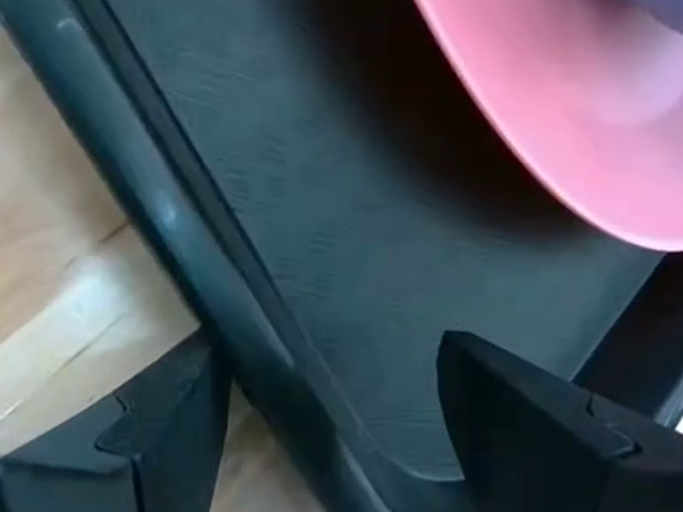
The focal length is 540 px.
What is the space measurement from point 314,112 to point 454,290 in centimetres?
5.9

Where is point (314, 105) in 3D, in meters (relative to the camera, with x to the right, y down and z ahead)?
(-0.006, -0.033, 0.118)

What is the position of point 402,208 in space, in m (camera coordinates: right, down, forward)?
(0.014, -0.012, 0.133)

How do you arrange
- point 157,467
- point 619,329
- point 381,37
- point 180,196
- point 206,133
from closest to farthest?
point 157,467 < point 180,196 < point 206,133 < point 381,37 < point 619,329

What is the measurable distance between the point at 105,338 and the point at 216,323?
0.083 ft

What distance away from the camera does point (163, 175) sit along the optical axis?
3.23 inches

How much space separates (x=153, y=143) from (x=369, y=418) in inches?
3.20

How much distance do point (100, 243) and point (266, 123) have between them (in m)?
0.042

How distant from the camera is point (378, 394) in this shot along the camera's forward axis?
0.427ft

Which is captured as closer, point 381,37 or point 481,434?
point 481,434

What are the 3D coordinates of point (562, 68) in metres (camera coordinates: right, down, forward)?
(0.062, -0.053, 0.158)

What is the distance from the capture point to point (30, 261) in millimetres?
90

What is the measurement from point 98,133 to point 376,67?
0.072 metres

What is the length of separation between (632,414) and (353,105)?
0.272 feet

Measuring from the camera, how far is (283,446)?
0.328ft

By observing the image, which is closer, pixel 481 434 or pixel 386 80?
pixel 481 434

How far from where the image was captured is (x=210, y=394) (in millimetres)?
87

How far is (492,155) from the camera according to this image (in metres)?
0.151

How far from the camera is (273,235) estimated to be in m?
0.113

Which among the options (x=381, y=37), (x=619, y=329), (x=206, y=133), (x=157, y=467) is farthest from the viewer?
(x=619, y=329)

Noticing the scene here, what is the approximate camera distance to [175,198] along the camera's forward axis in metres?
0.083

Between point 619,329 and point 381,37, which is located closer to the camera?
point 381,37

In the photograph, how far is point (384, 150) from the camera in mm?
130
